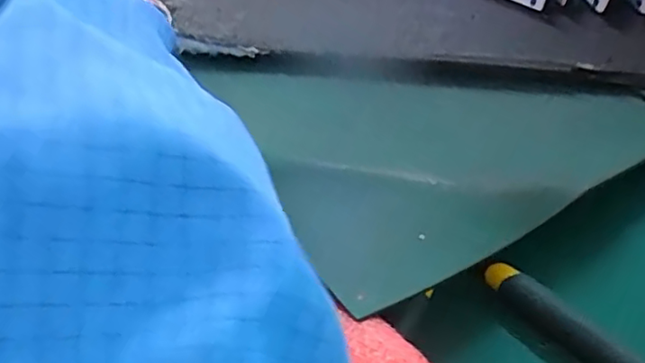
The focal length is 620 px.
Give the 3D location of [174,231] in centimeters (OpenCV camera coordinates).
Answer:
(-2.6, 0.9, 11.0)

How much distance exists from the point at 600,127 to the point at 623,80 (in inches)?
1.04

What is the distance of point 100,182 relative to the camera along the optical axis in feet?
0.340

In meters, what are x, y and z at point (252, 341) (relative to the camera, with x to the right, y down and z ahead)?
(-0.011, 0.026, 0.099)

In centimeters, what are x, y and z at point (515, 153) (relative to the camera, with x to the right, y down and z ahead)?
(6.5, -0.9, 20.8)

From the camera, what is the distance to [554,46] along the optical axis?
242 millimetres

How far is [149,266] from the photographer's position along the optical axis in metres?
0.107

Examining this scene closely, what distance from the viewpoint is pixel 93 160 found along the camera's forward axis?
10.4 cm

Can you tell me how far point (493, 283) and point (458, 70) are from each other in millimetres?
90

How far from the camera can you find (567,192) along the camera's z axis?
19.2 cm

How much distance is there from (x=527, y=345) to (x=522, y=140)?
71 millimetres

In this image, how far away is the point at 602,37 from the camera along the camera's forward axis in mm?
241

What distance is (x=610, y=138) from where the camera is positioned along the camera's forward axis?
0.677 ft

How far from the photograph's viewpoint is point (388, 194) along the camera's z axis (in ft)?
0.665

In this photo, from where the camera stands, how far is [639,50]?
23.0 cm
